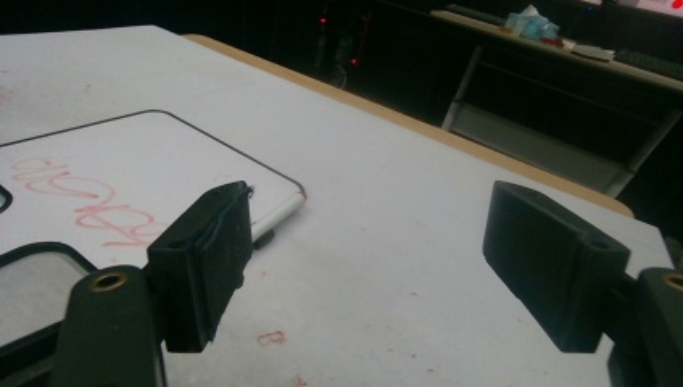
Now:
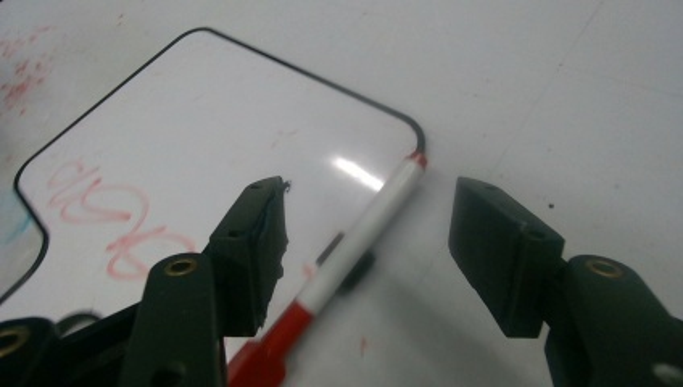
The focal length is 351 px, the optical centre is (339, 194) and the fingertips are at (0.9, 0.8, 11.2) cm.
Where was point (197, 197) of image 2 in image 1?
[157, 195]
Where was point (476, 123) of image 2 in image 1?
[330, 191]
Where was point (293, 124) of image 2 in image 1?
[228, 172]
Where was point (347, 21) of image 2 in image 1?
[264, 135]
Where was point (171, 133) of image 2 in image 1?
[135, 159]
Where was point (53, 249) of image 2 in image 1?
[18, 204]
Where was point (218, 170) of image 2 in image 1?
[174, 184]
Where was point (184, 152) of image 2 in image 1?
[146, 170]
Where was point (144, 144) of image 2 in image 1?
[111, 160]
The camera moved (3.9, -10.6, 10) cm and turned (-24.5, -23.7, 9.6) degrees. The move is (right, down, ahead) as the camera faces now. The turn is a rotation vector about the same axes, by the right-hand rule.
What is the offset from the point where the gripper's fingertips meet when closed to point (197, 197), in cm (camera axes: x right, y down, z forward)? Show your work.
In image 1: (157, 195)
Lens distortion: small
Corrected for the turn = (157, 195) rotated by (24.5, 23.7, -9.6) degrees = (301, 62)
Parallax in y = 62 − 197 = -135 px
Pixels from centre = 62 − 194 = -132 px
Depth = (focal length × move down − pixels from centre × move ahead) / parallax = (351 × (-10.6) − (-132) × 10) / (-135) = (-3720.6 − (-1320)) / (-135) = -2400.6 / (-135) = 17.8 cm
Right of the camera = (x − centre x) × depth / focal length = (197 − 339) × 17.8 / 351 = -7.2 cm
Down from the camera = (y − centre y) × depth / focal length = (197 − 194) × 17.8 / 351 = 0.2 cm
Offset = (right, down, depth) − fingertips = (-7.2, 0.2, 17.8) − (0.9, 0.8, 11.2) = (-8.1, -0.6, 6.6) cm
Between the fingers? no
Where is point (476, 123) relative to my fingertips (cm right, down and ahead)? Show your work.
In image 1: (330, 191)
Lens distortion: small
Corrected for the turn = (330, 191) rotated by (24.5, 23.7, -9.6) degrees = (477, 9)
Parallax in y = 9 − 123 = -114 px
Pixels from centre = 9 − 194 = -185 px
Depth = (focal length × move down − pixels from centre × move ahead) / parallax = (351 × (-10.6) − (-185) × 10) / (-114) = (-3720.6 − (-1850)) / (-114) = -1870.6 / (-114) = 16.4 cm
Right of the camera = (x − centre x) × depth / focal length = (476 − 339) × 16.4 / 351 = 6.4 cm
Down from the camera = (y − centre y) × depth / focal length = (123 − 194) × 16.4 / 351 = -3.3 cm
Offset = (right, down, depth) − fingertips = (6.4, -3.3, 16.4) − (0.9, 0.8, 11.2) = (5.5, -4.1, 5.2) cm
Between the fingers? no
